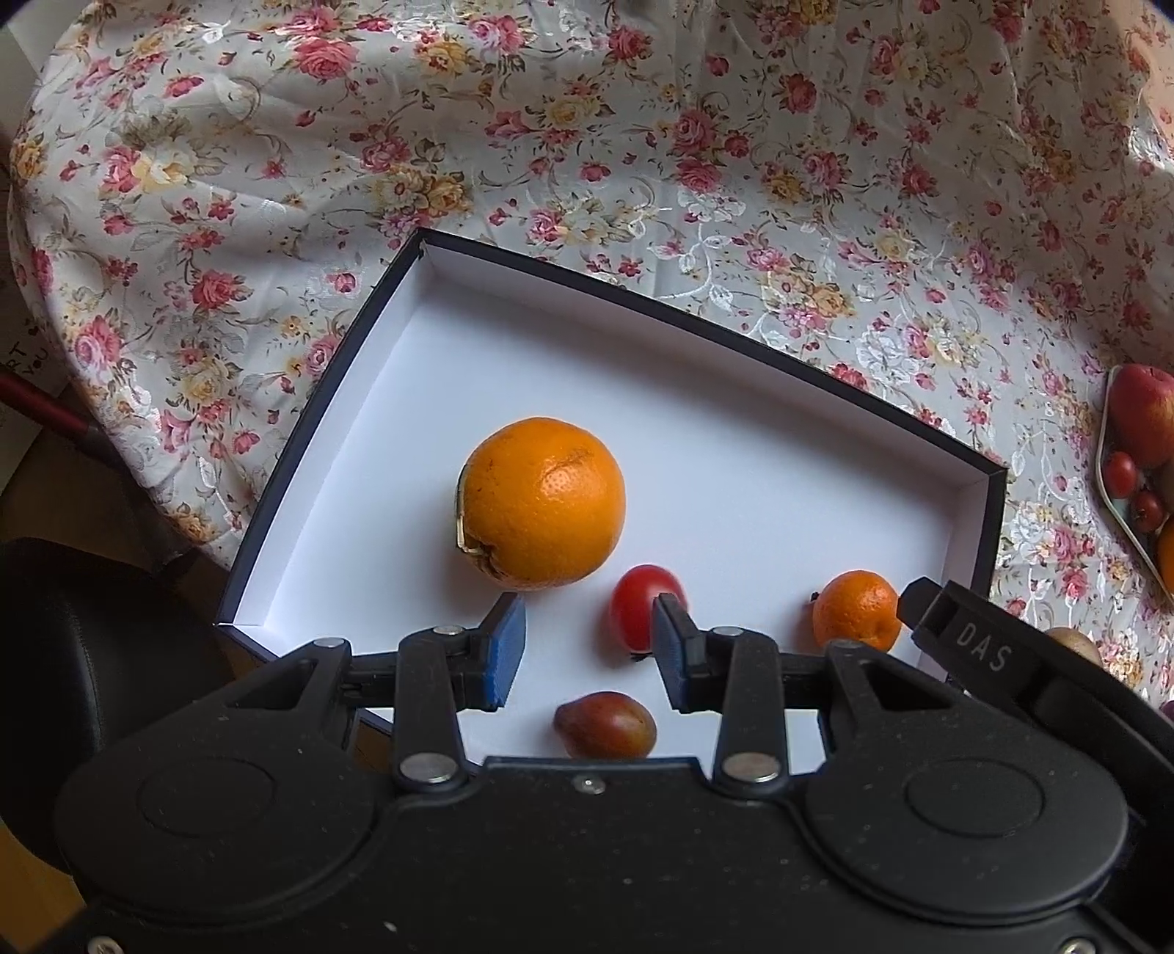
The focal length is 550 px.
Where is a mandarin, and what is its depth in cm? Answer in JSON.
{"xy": [540, 492], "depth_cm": 18.6}
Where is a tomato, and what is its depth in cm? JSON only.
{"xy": [629, 610], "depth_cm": 21.2}
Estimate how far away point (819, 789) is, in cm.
5.3
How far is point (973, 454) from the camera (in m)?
0.22
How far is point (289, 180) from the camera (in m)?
0.21
